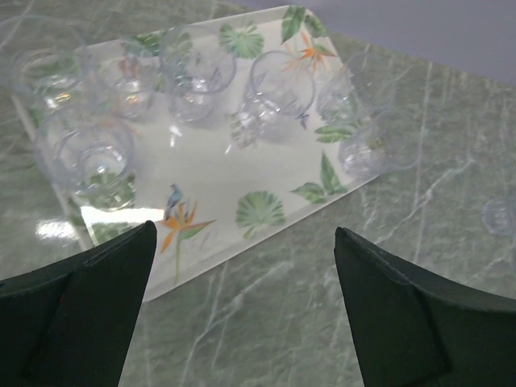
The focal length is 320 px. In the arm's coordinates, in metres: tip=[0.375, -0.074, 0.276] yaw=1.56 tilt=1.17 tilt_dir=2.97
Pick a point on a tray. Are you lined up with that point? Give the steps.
Tray: pixel (234, 173)
Going straight down, the gripper lands at: (178, 259)
Error right in the image: about 0.064 m
Error up in the image: about 0.114 m
Image right, in the arm's axes = (cos(yaw), sin(yaw)) = (cos(1.56), sin(1.56)) = (0.011, 1.000)
Image up, in the arm's axes = (-sin(yaw), cos(yaw)) = (-1.000, 0.011)
Move = error right * image right + error up * image up = 0.064 * (0.011, 1.000) + 0.114 * (-1.000, 0.011) = (-0.113, 0.065) m
Goal = tip + move = (0.375, -0.074) + (-0.113, 0.065) = (0.262, -0.009) m
Distance to move = sqrt((-0.113)^2 + 0.065^2) = 0.130 m
Lined up (within 0.02 m)? 0.130 >= 0.02, so no
